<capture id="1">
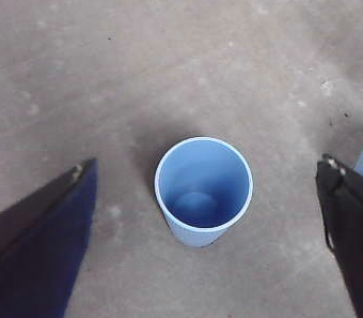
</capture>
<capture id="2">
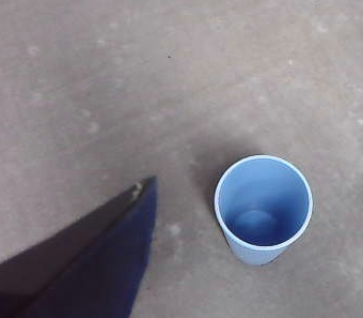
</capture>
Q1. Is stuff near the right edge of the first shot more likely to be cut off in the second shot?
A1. yes

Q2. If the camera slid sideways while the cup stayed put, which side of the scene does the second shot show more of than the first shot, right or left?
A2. left

